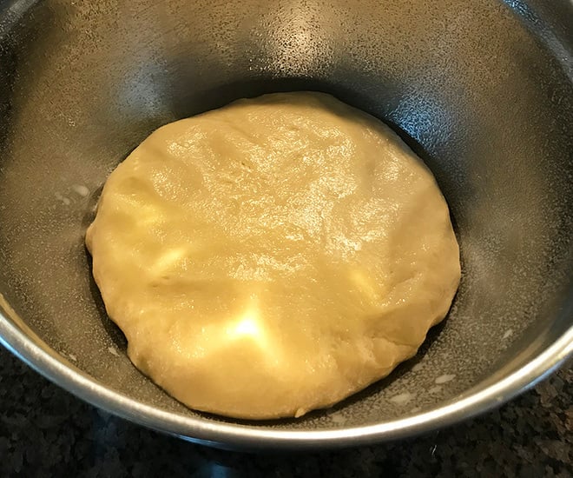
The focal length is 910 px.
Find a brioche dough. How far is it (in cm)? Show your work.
Position in the image: (273, 254)
Edges: (94, 269), (453, 238)
Apparent size = √((453 − 94)² + (269 − 238)²) = 360 px
Real size ≈ 18.0 cm
Distance from the camera = focal length × real size / apparent size = 910 × 18.0 / 360 = 45.5 cm
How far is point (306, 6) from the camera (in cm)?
52.0
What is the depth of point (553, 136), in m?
0.458
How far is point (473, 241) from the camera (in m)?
0.490
